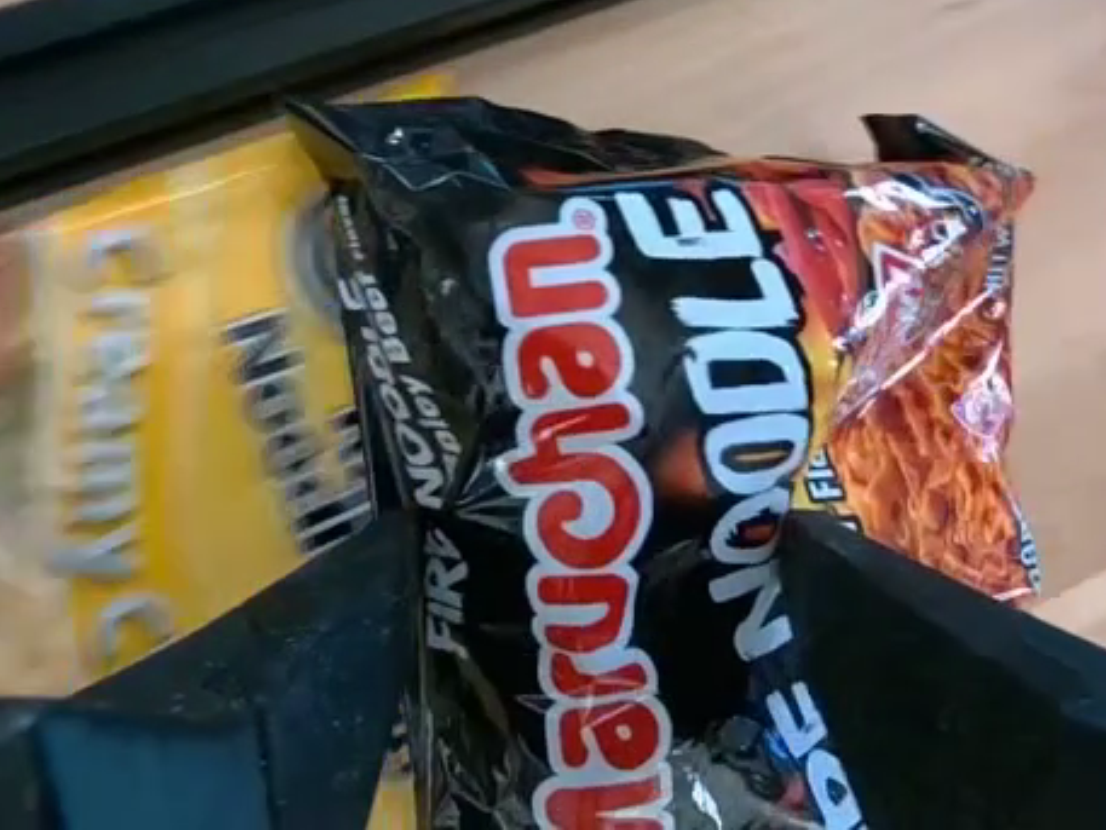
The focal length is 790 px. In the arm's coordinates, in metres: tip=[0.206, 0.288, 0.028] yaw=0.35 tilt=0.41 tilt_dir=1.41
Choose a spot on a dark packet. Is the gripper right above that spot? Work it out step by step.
Dark packet: at (688, 419)
Spot straight below the gripper: (597, 538)
Offset right in the picture ≈ 0.005 m
Offset up in the picture ≈ 0.016 m
Picture right, in the arm's axes = (cos(yaw), sin(yaw)) = (cos(0.35), sin(0.35)) = (0.939, 0.343)
Picture up, in the arm's axes = (-sin(yaw), cos(yaw)) = (-0.343, 0.939)
Move = offset right × picture right + offset up × picture up = 0.005 × (0.939, 0.343) + 0.016 × (-0.343, 0.939) = (-0.001, 0.017) m
Goal = tip + move = (0.206, 0.288) + (-0.001, 0.017) = (0.205, 0.305) m
Distance to move = √((-0.001)² + 0.017²) = 0.017 m
Lined up (within 0.02 m)? 0.017 < 0.02, so yes
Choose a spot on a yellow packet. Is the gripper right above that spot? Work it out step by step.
Yellow packet: at (13, 446)
Spot straight below the gripper: (597, 538)
Offset right in the picture ≈ -0.075 m
Offset up in the picture ≈ 0.014 m
Picture right, in the arm's axes = (cos(yaw), sin(yaw)) = (cos(0.35), sin(0.35)) = (0.939, 0.343)
Picture up, in the arm's axes = (-sin(yaw), cos(yaw)) = (-0.343, 0.939)
Move = offset right × picture right + offset up × picture up = -0.075 × (0.939, 0.343) + 0.014 × (-0.343, 0.939) = (-0.075, -0.013) m
Goal = tip + move = (0.206, 0.288) + (-0.075, -0.013) = (0.131, 0.275) m
Distance to move = √((-0.075)² + (-0.013)²) = 0.076 m
Lined up (within 0.02 m)? 0.076 ≥ 0.02, so no
